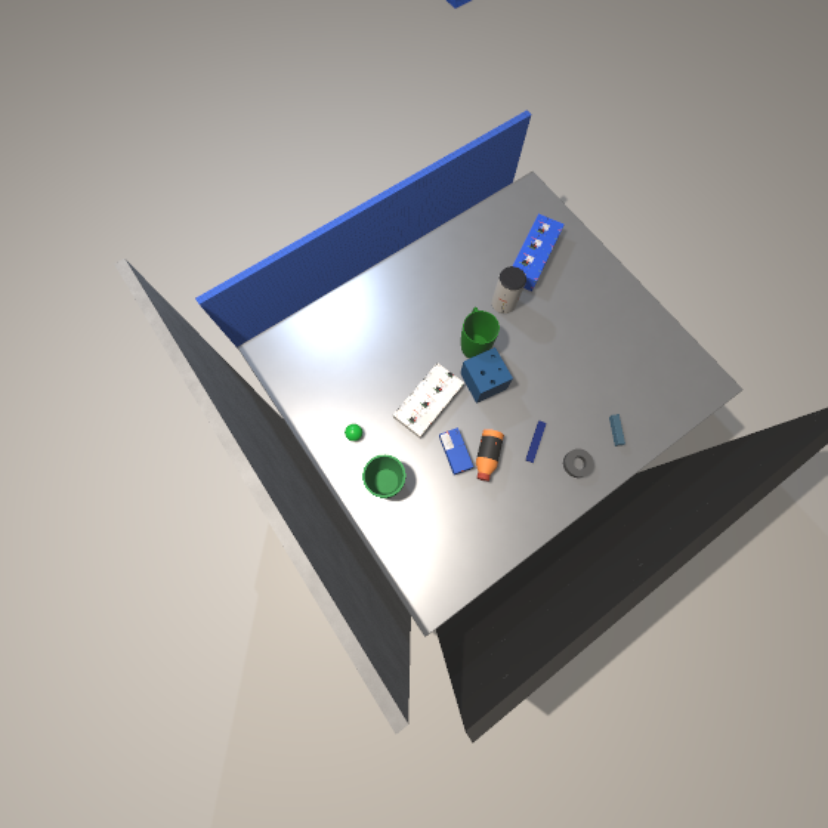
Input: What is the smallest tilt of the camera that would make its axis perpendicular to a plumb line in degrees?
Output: 73
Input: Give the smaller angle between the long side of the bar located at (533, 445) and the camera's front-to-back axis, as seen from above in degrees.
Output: 21
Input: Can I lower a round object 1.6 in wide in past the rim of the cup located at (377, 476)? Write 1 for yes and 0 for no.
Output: 1
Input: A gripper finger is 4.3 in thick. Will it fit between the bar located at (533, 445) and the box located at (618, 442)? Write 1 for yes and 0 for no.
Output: 1
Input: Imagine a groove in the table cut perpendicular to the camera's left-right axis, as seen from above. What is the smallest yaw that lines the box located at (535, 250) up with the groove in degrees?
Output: 26
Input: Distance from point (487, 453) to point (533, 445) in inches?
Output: 5.1
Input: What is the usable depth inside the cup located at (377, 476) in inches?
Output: 3.4
